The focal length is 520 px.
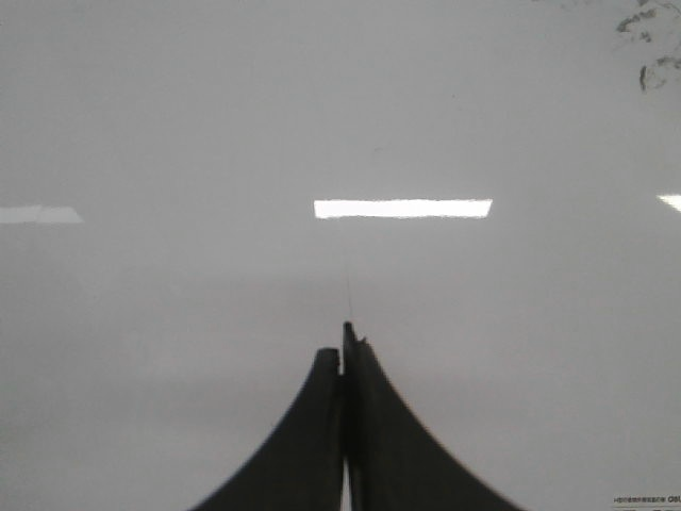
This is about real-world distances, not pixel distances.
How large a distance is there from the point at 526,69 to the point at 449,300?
145mm

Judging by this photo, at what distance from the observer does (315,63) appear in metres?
0.319

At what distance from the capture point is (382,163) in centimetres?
31.8

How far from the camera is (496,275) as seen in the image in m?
0.317

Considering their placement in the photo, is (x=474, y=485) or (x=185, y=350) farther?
(x=185, y=350)

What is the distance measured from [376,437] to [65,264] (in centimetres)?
30.7

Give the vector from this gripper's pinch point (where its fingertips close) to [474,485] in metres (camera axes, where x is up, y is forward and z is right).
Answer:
(0.002, -0.051, 0.014)

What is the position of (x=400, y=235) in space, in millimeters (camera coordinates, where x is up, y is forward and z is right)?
(5, 319, 39)

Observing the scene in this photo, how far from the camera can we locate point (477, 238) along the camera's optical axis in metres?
0.317

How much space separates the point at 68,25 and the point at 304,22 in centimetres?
14.8

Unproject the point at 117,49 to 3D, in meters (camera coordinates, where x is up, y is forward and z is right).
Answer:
(0.120, 0.327, -0.136)

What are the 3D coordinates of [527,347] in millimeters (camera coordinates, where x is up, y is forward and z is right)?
(-63, 318, 115)

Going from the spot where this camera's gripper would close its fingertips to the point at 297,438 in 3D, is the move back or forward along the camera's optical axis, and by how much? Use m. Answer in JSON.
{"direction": "back", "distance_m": 0.039}

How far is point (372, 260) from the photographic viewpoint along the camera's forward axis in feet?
1.049

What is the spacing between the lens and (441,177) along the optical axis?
31.7cm

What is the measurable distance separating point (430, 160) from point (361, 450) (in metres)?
0.255

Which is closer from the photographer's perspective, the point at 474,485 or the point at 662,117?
the point at 474,485

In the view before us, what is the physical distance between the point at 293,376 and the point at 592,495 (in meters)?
0.195

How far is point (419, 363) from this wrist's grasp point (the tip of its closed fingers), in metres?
0.213

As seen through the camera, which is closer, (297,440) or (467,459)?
(297,440)

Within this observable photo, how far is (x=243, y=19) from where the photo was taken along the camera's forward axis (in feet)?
1.053

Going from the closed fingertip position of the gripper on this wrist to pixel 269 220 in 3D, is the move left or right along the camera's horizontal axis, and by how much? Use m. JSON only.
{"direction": "left", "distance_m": 0.044}

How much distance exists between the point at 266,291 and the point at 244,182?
0.068 meters

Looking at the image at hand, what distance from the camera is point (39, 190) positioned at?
331mm

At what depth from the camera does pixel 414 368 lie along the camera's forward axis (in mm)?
320
